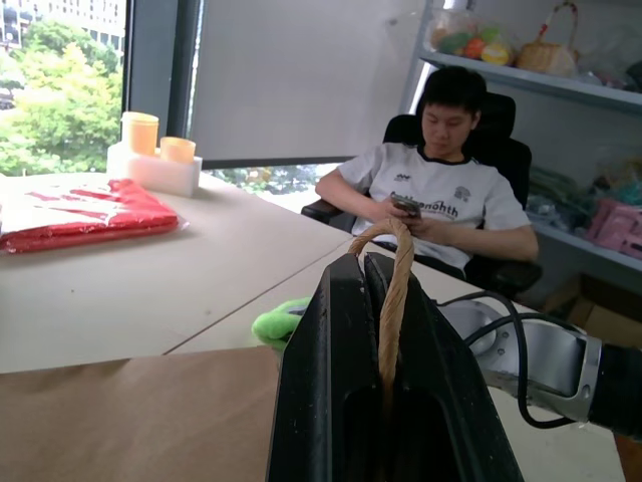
camera depth of the surface at [469, 48] (cm): 141.6
spatial distance the surface at [469, 48] to the surface at [131, 437] (cm): 157.6
the surface at [76, 420] observed depth (cm): 25.1
